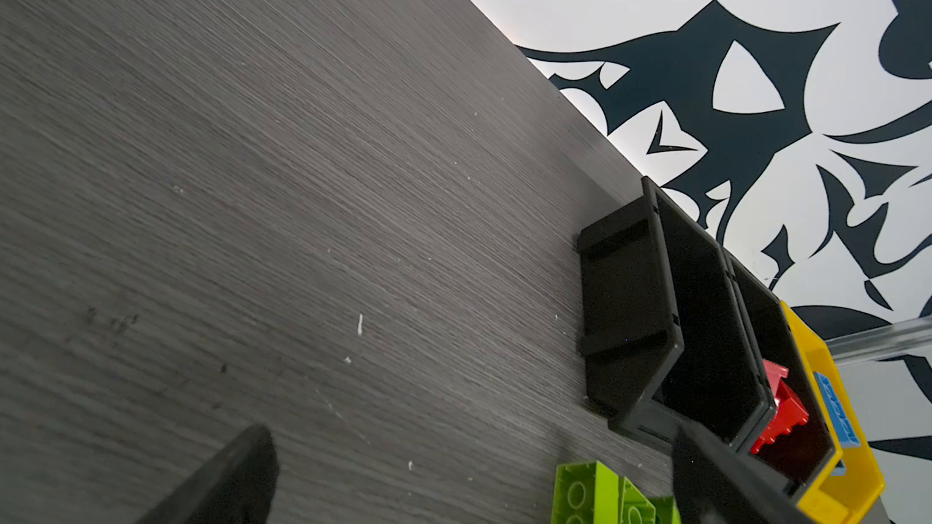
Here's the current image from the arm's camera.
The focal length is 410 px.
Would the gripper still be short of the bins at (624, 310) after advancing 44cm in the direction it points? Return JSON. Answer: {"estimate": false}
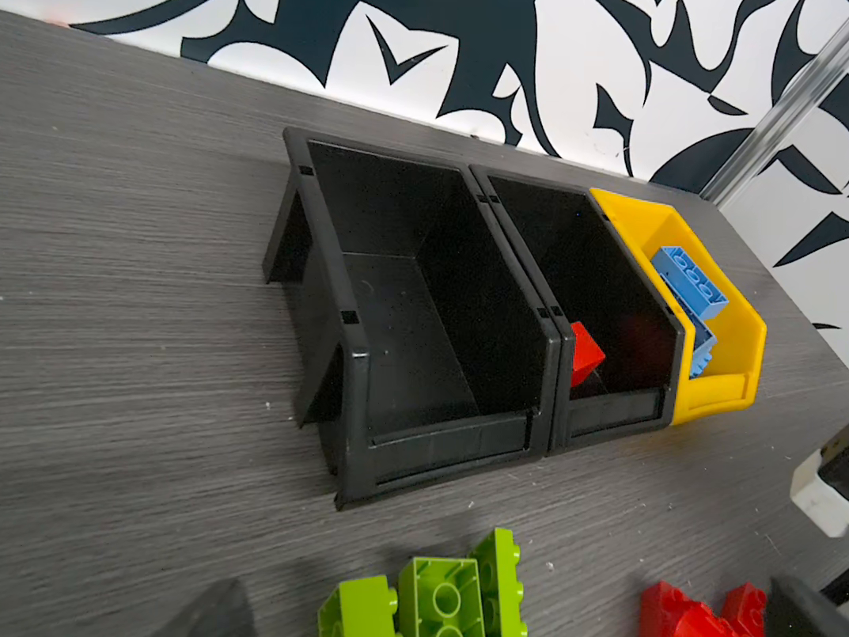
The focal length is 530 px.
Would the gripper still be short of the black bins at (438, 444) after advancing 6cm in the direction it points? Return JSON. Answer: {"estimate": true}
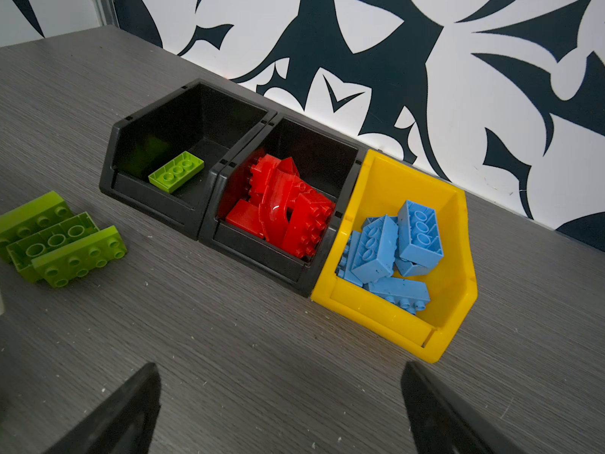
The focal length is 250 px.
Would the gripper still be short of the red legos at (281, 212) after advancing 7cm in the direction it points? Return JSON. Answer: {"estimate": true}
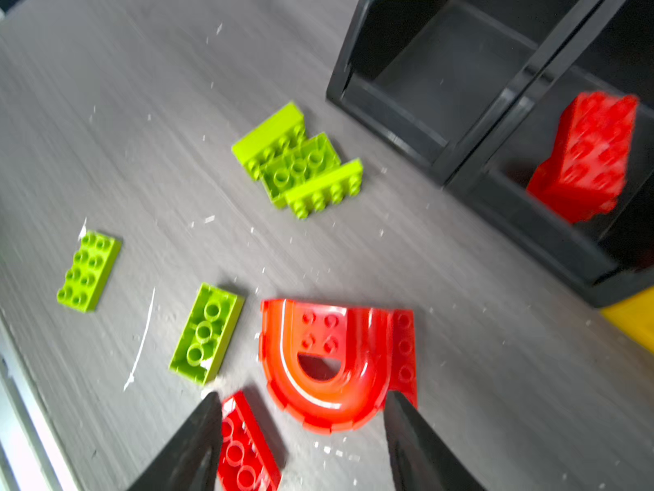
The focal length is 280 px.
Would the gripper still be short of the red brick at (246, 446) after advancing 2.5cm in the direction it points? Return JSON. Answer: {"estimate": true}
